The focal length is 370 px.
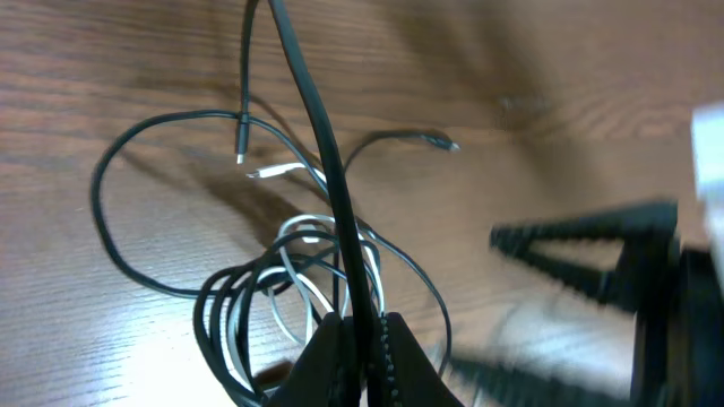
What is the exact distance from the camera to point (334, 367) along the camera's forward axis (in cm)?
6.8

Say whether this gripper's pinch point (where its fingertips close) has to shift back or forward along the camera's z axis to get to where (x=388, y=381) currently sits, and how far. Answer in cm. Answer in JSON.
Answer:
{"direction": "back", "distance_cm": 3.1}

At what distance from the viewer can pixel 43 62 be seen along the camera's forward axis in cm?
21.8

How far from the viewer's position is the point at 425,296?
0.354m

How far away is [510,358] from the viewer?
41.2 cm

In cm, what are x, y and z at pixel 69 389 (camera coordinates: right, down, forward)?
(-18.7, 11.8, 23.1)

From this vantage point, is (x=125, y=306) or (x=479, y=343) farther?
(x=479, y=343)

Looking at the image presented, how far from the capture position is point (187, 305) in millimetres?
260

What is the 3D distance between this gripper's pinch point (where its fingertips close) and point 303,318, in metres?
0.217

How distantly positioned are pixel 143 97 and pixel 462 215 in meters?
0.289

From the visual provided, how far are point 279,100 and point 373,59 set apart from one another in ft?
0.306

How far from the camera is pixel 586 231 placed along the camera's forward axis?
17.0 cm

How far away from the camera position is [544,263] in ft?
0.634

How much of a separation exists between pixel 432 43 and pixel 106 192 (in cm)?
29.4

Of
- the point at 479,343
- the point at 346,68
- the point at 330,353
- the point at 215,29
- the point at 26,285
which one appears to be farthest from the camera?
the point at 479,343

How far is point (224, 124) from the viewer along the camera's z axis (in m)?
0.266

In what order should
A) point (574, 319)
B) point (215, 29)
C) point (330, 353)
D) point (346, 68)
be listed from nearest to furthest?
point (330, 353) < point (215, 29) < point (346, 68) < point (574, 319)

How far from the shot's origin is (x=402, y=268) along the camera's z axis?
34.0cm

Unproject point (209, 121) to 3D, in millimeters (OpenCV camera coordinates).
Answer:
(-110, -59, 262)

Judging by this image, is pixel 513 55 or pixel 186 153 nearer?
pixel 186 153

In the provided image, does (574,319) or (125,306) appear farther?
(574,319)

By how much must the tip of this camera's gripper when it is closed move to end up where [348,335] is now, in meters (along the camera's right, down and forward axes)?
(-0.003, -0.004, -0.012)

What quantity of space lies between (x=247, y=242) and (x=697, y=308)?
10.02 inches

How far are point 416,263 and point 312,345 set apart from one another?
28.1cm

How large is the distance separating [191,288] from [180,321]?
0.024m

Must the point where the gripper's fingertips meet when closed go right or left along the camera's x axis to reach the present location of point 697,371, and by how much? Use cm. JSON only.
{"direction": "right", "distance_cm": 10.6}

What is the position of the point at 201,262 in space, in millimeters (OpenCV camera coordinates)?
(-117, 42, 263)
